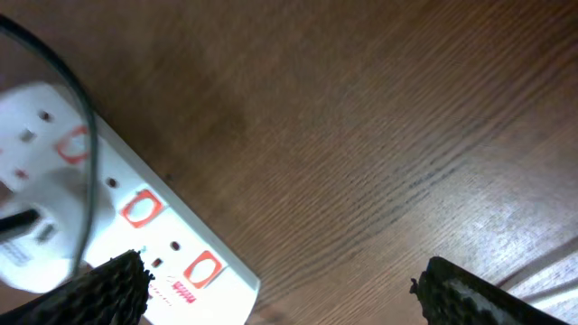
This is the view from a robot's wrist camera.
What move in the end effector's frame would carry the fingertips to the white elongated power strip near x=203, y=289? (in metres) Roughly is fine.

left 0.05 metres, down 0.08 metres, forward 0.06 metres

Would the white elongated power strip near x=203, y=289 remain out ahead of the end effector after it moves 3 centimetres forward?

yes

